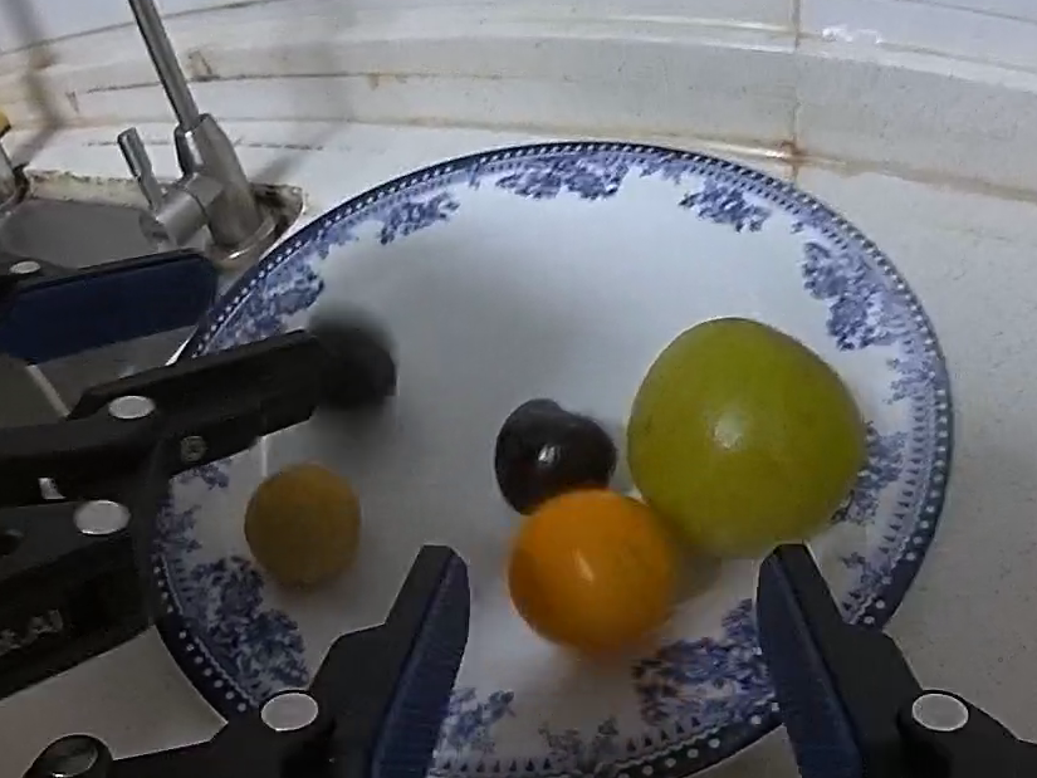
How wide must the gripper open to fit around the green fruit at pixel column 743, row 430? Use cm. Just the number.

4.7

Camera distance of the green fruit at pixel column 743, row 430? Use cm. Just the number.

14.1

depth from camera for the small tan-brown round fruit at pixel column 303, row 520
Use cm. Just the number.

16.3

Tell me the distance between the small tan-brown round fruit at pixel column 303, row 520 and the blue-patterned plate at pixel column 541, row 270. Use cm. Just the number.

11.0

